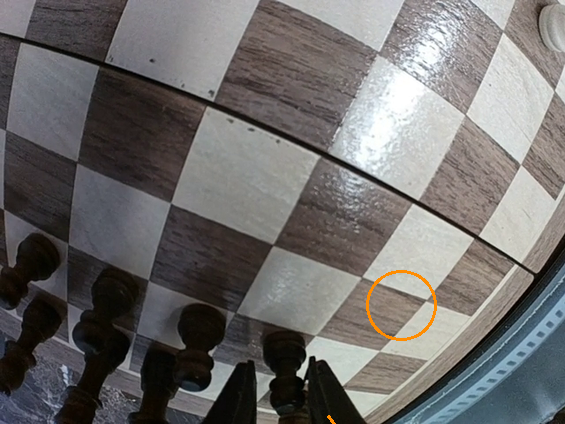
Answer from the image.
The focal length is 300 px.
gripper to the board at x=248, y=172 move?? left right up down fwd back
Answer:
Shift 0.9 cm left, 6.5 cm up and 1.1 cm forward.
